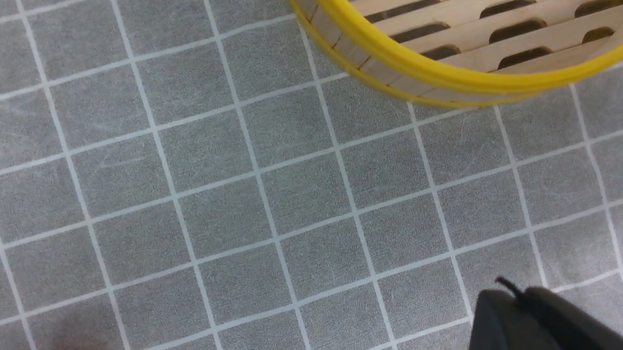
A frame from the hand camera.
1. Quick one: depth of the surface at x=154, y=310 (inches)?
Roughly 12.3 in.
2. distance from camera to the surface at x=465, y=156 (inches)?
Roughly 13.5 in.
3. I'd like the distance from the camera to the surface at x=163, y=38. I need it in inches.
Roughly 12.6 in.
